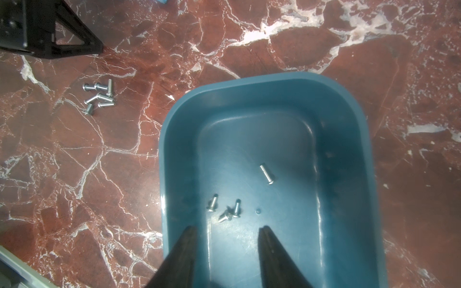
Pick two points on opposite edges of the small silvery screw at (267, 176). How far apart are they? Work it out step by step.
Physical span ≈ 2.4 cm
Opposite edges: (261, 164), (271, 183)
Span in pixels = √((271 − 261)² + (183 − 164)²) = 21 px
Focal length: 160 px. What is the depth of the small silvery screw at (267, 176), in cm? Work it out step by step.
Depth = focal length × physical span ÷ span in pixels = 160 × 2.4 ÷ 21 = 18.3 cm
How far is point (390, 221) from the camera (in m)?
0.170
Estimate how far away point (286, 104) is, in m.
0.176
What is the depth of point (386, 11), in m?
0.177
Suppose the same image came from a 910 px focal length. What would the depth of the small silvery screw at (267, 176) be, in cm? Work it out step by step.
Depth = focal length × physical span ÷ span in pixels = 910 × 2.4 ÷ 21 = 104.0 cm
